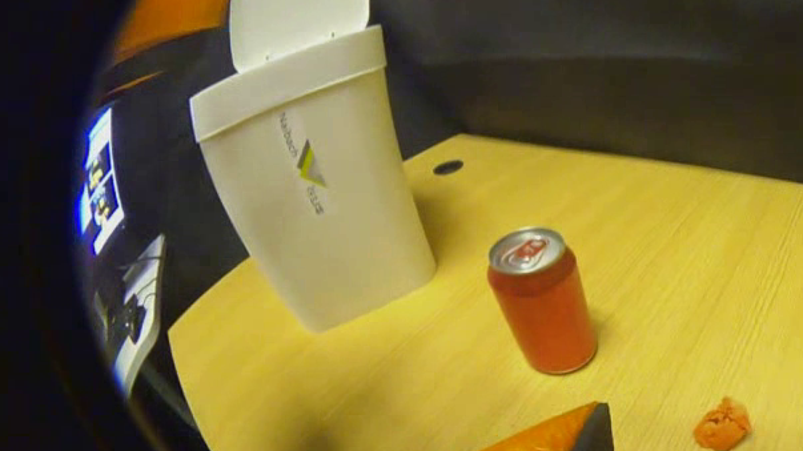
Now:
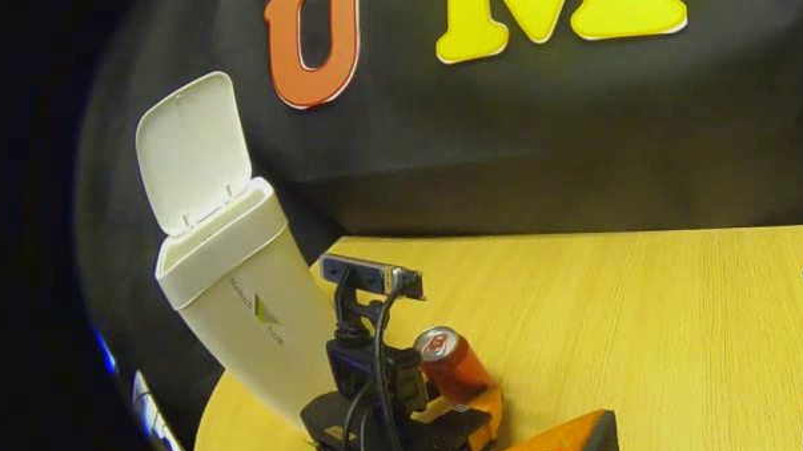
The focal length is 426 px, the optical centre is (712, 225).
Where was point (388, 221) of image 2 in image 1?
[517, 122]
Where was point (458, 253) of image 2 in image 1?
[591, 168]
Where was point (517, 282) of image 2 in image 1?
[655, 213]
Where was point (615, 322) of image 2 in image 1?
[777, 285]
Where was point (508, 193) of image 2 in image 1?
[671, 109]
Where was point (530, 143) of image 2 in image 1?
[717, 50]
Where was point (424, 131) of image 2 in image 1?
[586, 19]
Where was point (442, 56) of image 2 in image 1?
out of view
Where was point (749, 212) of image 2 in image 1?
out of view
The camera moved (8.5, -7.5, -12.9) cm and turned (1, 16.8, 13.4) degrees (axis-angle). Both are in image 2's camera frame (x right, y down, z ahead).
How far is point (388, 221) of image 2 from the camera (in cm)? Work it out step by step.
Same point in image 1: (517, 122)
Lens distortion: too large to triangulate
Estimated depth ~ 66.1 cm
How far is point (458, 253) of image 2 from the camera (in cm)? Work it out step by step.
Same point in image 1: (591, 168)
Lens distortion: too large to triangulate
Estimated depth ~ 67.0 cm
